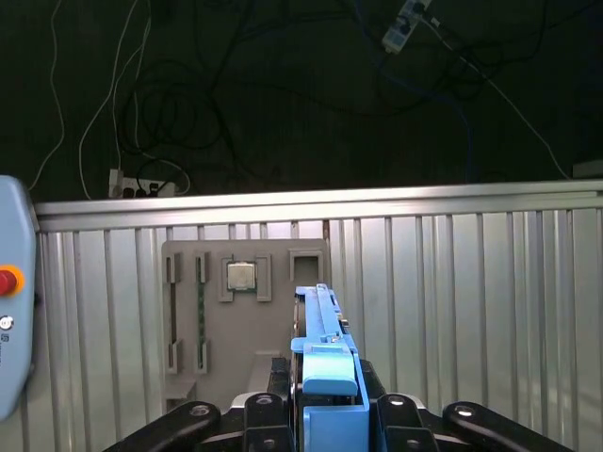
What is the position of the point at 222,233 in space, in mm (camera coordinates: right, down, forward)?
(-100, 3, 472)

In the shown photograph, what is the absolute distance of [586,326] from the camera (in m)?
0.49

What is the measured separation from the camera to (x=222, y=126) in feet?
4.25

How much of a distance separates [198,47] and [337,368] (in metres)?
1.40

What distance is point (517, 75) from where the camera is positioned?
130.7 centimetres

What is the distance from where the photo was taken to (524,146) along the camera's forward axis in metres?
1.32

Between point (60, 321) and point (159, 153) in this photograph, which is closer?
point (60, 321)

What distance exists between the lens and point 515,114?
1314mm

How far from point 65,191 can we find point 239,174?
61.8cm

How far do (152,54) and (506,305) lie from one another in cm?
133.7

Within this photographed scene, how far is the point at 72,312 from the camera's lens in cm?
47.2

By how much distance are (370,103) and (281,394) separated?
4.297 ft

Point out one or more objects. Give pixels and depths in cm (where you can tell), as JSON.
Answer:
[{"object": "disk", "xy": [319, 321]}, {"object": "grey fixture plate", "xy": [236, 312], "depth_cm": 46.5}, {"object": "slatted metal table", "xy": [452, 283], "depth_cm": 48.1}]

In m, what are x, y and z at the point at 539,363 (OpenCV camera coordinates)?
(0.314, 0.174, 0.486)

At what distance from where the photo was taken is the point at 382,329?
1.577ft

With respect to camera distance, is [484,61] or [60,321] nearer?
[60,321]

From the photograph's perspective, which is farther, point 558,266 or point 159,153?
point 159,153

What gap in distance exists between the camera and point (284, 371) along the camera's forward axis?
5.24 inches
